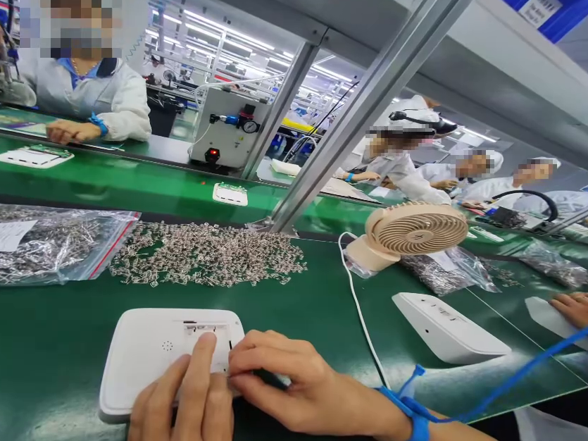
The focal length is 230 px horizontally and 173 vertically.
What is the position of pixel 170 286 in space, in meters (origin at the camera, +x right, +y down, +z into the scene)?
(-0.290, 0.207, 0.489)

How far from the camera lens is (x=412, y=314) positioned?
41.1 centimetres

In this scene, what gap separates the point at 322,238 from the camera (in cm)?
57.5

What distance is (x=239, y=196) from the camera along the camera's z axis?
58.1 cm

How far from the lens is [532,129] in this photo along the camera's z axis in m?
0.909

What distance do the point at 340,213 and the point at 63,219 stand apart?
142.7 centimetres

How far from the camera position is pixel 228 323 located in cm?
24.2

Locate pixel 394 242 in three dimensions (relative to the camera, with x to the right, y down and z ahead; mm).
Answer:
(177, 51, 466)

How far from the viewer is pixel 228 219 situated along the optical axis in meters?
0.836

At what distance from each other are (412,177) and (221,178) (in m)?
1.136

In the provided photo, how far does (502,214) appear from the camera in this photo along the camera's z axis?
1.799 metres

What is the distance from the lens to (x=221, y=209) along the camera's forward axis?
31.39 inches

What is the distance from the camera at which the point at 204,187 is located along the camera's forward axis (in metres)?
0.732

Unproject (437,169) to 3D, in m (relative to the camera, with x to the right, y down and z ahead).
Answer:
(1.031, -0.514, 1.942)
